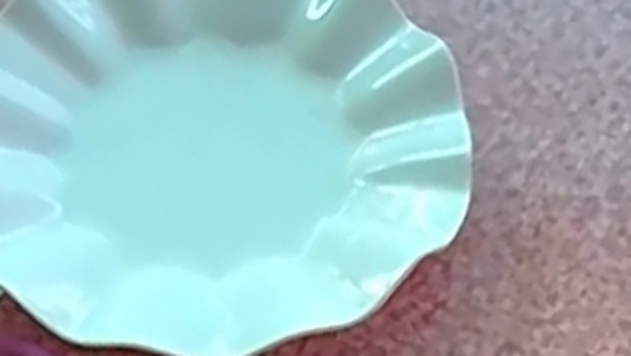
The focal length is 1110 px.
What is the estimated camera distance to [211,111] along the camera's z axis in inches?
16.89

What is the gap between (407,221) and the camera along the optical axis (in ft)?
1.256

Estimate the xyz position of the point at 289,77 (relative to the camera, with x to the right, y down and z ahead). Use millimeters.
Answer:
(-10, -40, 436)

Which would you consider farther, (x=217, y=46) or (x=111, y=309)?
(x=217, y=46)

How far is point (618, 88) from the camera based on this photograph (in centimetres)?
44.6

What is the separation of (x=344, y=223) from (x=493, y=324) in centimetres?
6.2

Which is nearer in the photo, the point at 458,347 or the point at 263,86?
the point at 458,347

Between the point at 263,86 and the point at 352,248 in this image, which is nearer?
the point at 352,248

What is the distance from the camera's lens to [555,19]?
46.8cm

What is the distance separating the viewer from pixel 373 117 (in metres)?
0.419

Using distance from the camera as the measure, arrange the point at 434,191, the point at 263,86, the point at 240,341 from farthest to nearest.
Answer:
1. the point at 263,86
2. the point at 434,191
3. the point at 240,341

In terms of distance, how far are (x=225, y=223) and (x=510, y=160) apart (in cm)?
11.2

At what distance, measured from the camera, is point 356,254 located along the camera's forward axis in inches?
14.91

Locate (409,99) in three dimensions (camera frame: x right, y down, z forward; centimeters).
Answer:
(3.5, -2.9, 41.4)

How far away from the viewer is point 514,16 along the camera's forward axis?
46.9 centimetres

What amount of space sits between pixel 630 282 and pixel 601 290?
11 millimetres

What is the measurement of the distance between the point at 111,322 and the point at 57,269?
0.031 metres

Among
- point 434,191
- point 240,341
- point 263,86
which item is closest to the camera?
point 240,341

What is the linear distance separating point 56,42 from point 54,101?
2.5 centimetres

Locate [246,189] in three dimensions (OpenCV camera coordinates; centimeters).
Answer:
(-2.5, 0.4, 40.3)

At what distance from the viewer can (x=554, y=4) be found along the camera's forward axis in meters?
0.473

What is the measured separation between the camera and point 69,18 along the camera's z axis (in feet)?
1.419

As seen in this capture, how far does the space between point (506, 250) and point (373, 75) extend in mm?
85
